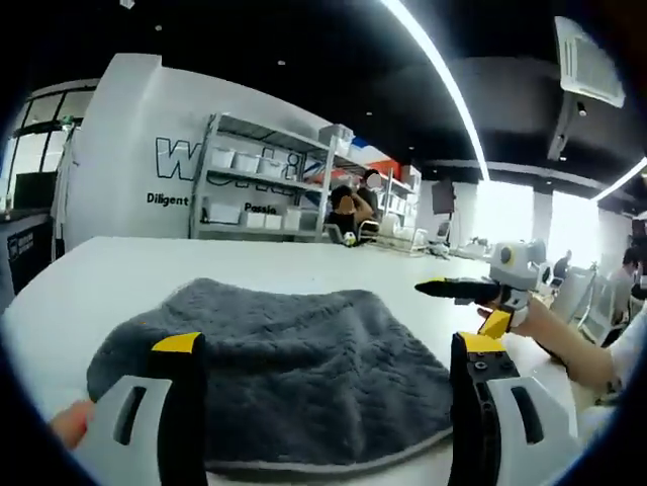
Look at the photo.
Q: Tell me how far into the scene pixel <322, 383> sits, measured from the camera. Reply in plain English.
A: In camera coordinates, pixel <322, 383> has a depth of 0.161 m.
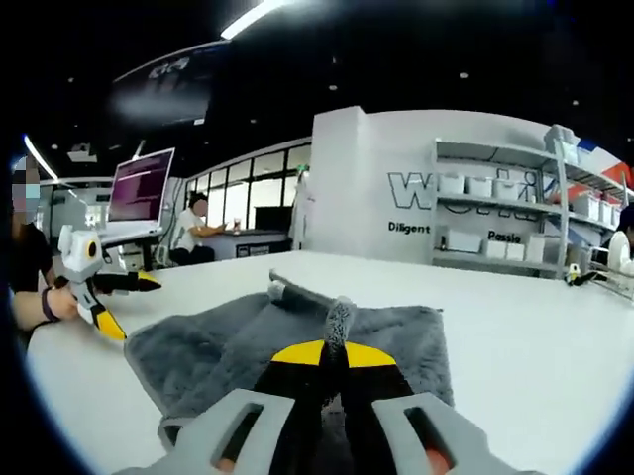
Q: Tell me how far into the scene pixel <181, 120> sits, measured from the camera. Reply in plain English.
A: In camera coordinates, pixel <181, 120> has a depth of 0.405 m.
